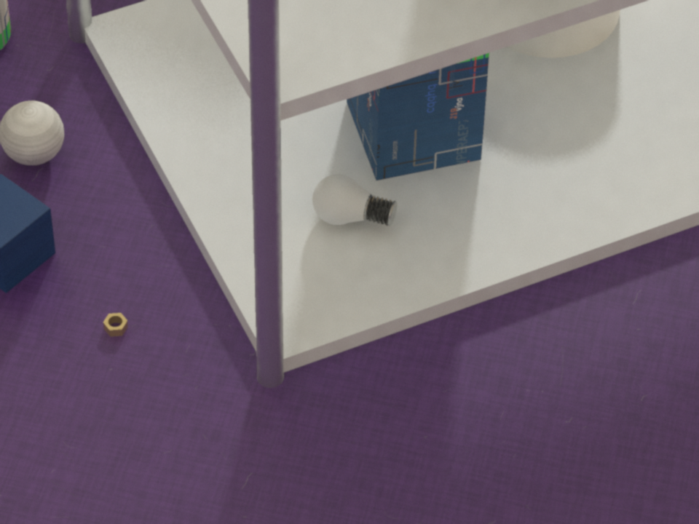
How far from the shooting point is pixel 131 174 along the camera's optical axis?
5.535 feet

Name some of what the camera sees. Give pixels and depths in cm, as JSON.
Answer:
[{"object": "bulb", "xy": [350, 202], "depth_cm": 162.3}, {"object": "ball", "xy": [31, 132], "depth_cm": 166.0}]

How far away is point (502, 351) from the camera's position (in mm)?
1598

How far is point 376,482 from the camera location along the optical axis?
5.035ft

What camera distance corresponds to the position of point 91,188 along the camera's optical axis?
5.509 feet

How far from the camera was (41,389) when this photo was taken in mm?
1575

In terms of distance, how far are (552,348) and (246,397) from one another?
0.190 meters

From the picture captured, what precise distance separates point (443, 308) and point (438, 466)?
11.4 centimetres

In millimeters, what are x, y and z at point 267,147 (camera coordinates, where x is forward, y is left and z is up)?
(1413, 44, 62)

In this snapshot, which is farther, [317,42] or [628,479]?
[628,479]

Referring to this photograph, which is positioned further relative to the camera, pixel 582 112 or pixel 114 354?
pixel 582 112

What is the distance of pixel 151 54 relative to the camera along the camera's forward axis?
1.738 m

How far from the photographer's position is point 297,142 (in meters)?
1.689

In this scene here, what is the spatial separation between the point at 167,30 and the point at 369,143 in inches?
7.08

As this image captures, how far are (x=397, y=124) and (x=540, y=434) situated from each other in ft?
0.718

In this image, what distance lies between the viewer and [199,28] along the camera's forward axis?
5.753 feet

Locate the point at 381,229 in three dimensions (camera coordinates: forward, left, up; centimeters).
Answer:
(164.2, -2.0, 2.0)
